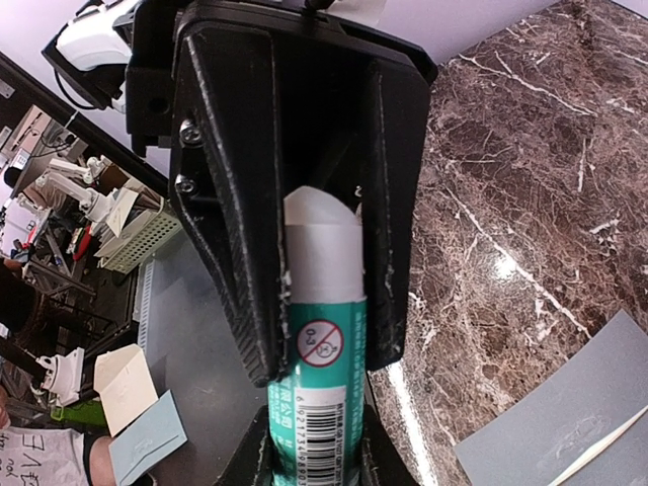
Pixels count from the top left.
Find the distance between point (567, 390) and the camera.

9.6 inches

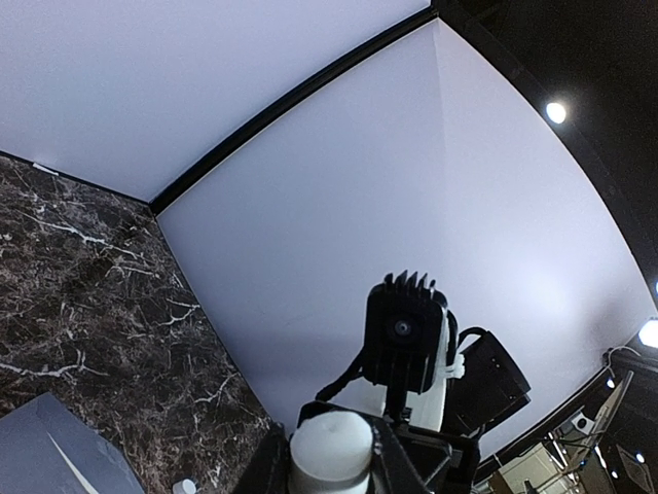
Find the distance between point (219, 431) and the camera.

21.0 inches

